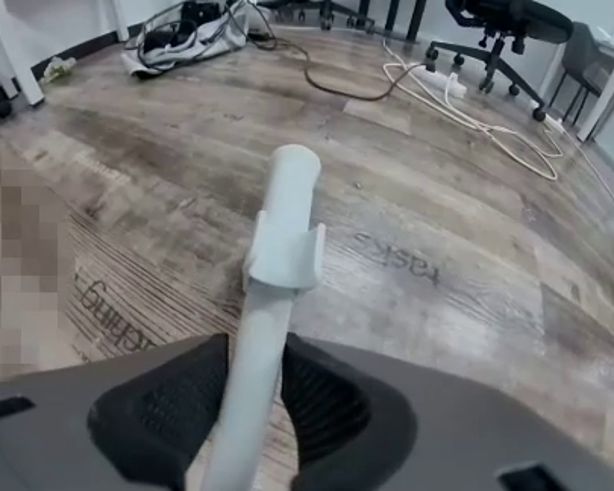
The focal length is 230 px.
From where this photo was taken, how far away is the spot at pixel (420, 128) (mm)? 402 mm
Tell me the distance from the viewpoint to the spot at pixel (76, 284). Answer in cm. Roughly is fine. 16 cm
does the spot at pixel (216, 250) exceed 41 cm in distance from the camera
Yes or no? no
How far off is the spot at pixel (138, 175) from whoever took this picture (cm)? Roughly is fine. 24 cm
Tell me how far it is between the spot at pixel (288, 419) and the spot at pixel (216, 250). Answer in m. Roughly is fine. 0.15 m
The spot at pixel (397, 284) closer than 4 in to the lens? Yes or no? no
